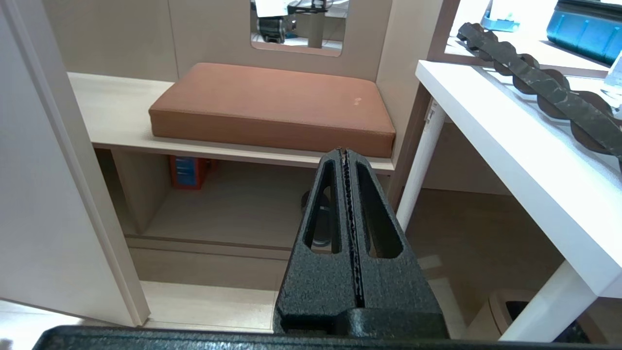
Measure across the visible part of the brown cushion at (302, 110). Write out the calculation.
True size ~ 66.3 cm
Endpoints: (159, 97), (390, 119)
Size in pixels = sqrt((390 - 159)**2 + (119 - 97)**2) = 232 px
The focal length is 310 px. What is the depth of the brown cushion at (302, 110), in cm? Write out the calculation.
Distance = focal length * true size / size in pixels = 310 * 66.3 / 232 = 88.6 cm
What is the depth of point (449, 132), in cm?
132.3
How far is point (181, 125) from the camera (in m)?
0.844
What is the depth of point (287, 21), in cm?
110.0
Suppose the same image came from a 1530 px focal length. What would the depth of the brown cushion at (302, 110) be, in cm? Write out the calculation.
Distance = focal length * true size / size in pixels = 1530 * 66.3 / 232 = 437.2 cm
